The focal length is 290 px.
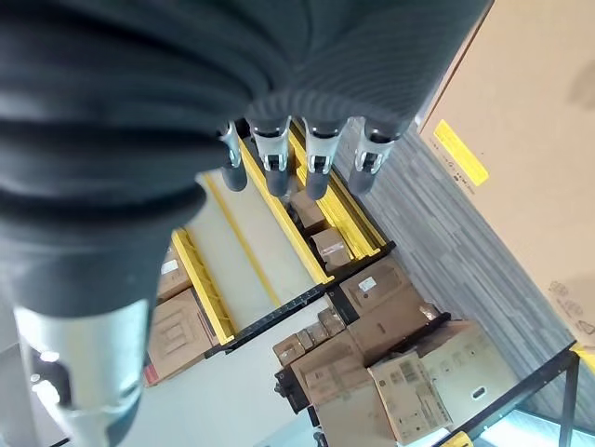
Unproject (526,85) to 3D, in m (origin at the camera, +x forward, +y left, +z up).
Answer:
(0.275, -0.232, 0.148)

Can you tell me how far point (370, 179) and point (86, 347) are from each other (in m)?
0.194

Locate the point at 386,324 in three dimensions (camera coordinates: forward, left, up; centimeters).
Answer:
(173.2, -60.5, -50.3)

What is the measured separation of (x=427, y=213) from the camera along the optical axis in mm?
1357

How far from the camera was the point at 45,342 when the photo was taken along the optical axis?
0.074m

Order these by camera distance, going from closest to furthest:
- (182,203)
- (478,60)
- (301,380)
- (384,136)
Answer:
1. (182,203)
2. (384,136)
3. (478,60)
4. (301,380)

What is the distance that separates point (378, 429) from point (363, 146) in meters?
1.584

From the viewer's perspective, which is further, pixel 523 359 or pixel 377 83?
pixel 523 359

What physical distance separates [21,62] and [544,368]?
45.41 inches

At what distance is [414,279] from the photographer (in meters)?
1.785

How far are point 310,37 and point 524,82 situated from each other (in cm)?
32.7

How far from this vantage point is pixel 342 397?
4.524 feet

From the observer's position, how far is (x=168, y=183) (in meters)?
0.064

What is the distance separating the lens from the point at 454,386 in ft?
4.322

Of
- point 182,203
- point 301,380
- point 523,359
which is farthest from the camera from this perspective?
point 301,380

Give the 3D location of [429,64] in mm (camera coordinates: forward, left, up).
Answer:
(79, -39, 48)

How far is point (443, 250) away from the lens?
137.8 centimetres

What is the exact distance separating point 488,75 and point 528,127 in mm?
70

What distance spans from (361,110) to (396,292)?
1.854m

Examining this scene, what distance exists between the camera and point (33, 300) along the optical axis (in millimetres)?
71

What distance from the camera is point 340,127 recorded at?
0.478 feet
